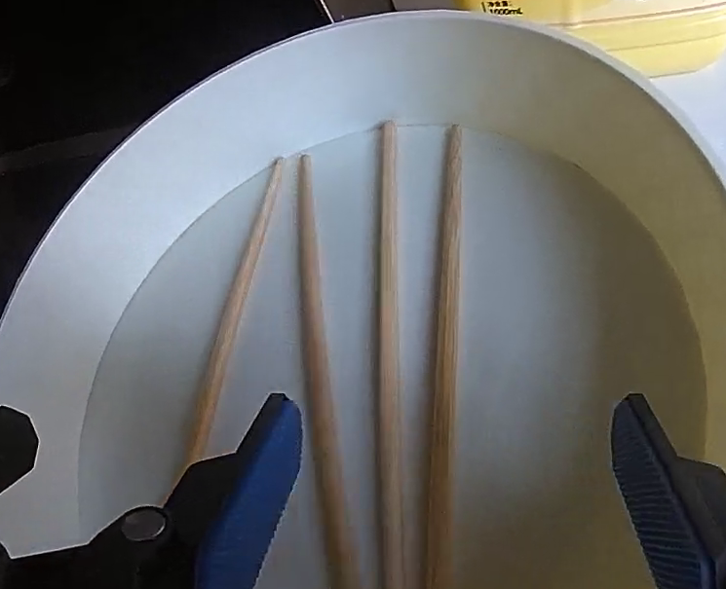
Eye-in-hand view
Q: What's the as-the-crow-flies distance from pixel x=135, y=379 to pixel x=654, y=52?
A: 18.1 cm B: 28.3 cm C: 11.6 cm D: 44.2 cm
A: B: 28.3 cm
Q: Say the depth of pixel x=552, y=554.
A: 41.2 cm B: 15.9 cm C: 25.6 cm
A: B: 15.9 cm
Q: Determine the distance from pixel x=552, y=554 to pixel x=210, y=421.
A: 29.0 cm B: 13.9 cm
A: B: 13.9 cm
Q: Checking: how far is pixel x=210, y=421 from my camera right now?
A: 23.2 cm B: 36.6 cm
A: A: 23.2 cm
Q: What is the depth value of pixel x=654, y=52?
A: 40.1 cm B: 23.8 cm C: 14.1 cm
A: B: 23.8 cm
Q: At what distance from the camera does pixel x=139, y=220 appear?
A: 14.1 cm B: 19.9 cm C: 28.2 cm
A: C: 28.2 cm
